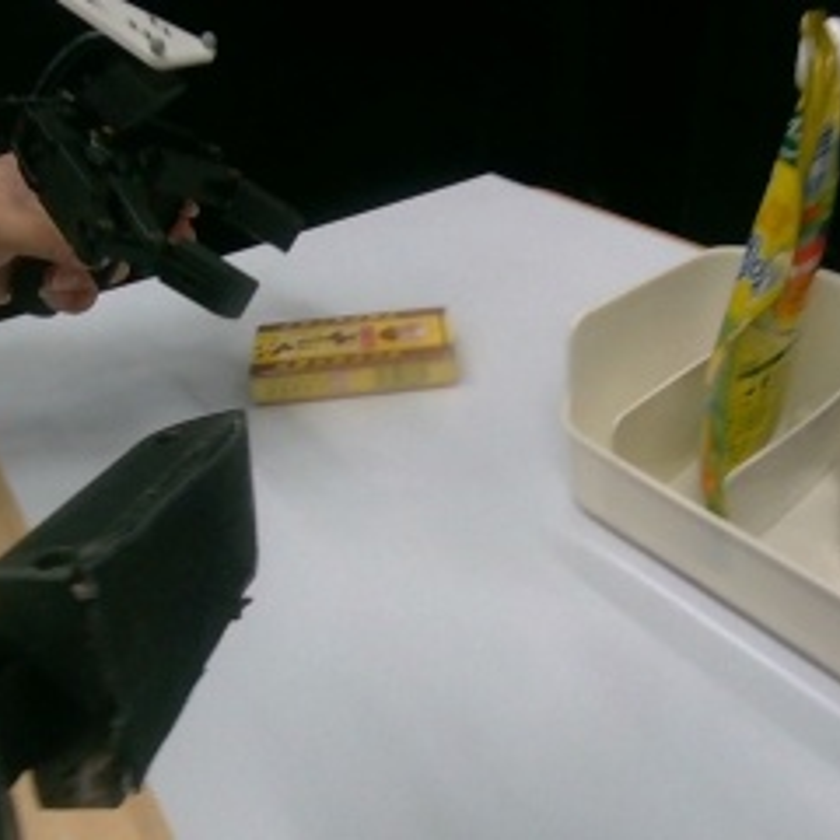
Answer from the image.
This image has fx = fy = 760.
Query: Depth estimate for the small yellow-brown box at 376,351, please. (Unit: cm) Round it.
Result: 45 cm
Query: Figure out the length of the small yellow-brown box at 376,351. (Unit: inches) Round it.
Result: 5 in
